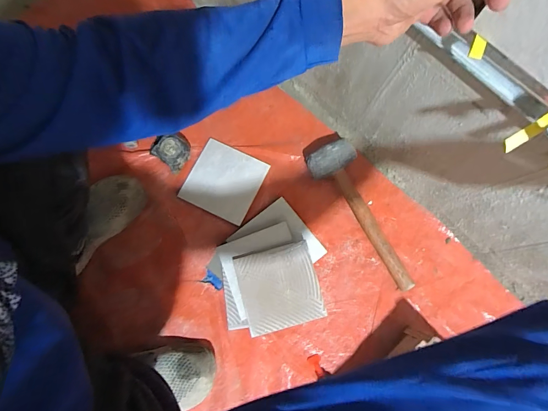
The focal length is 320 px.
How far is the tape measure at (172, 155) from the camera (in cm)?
68.9
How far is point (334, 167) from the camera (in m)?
0.626
